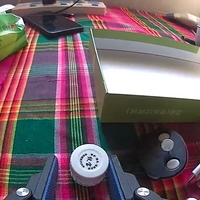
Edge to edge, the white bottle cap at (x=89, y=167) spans three centimetres.
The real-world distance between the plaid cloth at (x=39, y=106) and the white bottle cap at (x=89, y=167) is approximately nine centimetres.
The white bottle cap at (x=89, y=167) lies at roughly eleven centimetres from the camera.
